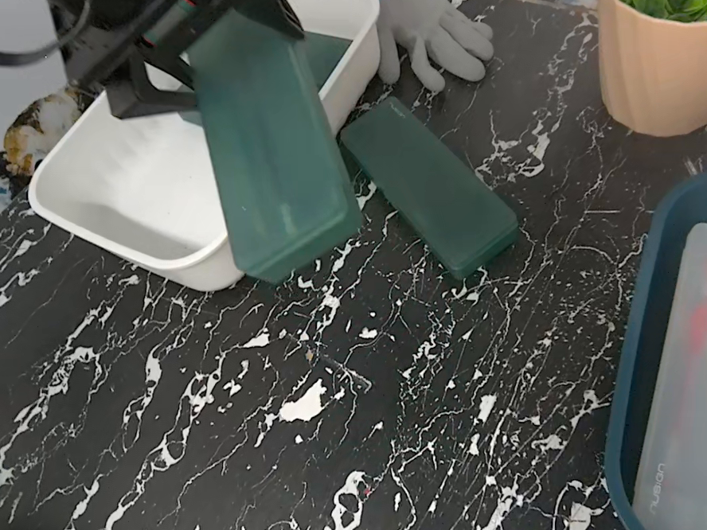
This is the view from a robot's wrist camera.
If I'm looking through this camera, how far away is the tan plant pot located at (693, 35)?
Answer: 0.360 meters.
does the grey glove located at (431, 39) sit closer to the lens than the teal storage box located at (638, 309) does
Write 1 for yes and 0 for no.
Answer: 0
Now find how far the tan plant pot located at (693, 35) is from the dark green pencil case located at (275, 162).
Answer: 0.306 meters.
Say how far the teal storage box located at (638, 309) is from the point at (151, 493).
Answer: 0.383 meters.
Which is the more distant of the point at (23, 176) and the dark green pencil case located at (275, 162)?
Answer: The point at (23, 176).
How far is the point at (464, 355) from where the picture was taken?
Answer: 0.414 meters.
